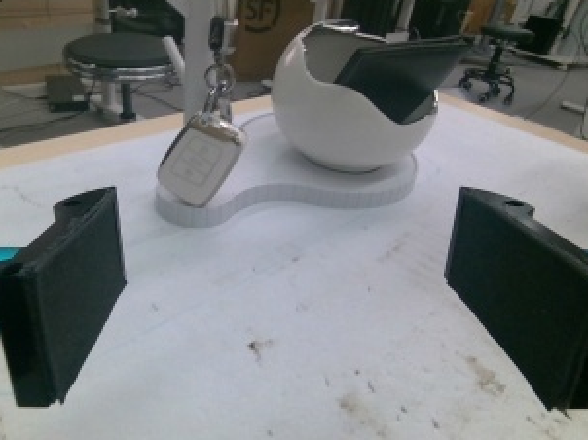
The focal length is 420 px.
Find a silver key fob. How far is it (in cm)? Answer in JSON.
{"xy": [199, 160], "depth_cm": 26.7}
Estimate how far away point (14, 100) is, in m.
2.071
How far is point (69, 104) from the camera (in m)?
1.992
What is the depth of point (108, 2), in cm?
168.0
